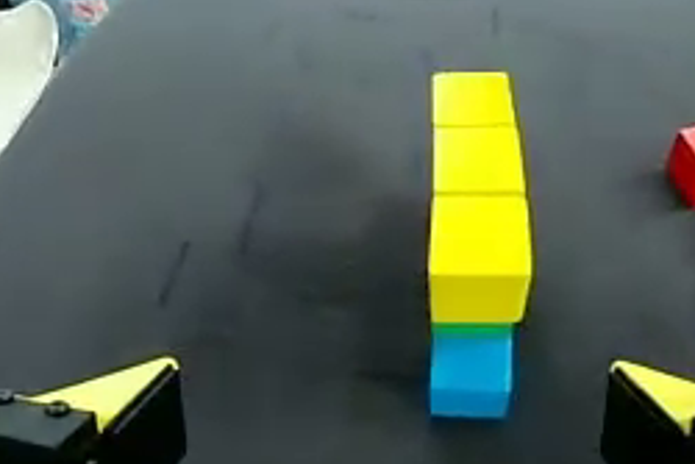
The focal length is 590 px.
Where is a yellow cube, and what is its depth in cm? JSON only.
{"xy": [479, 262], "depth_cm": 17.1}
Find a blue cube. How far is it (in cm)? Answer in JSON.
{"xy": [471, 354], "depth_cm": 20.9}
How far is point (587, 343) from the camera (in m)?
0.24
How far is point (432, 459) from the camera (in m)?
0.21
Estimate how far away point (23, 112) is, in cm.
108.9
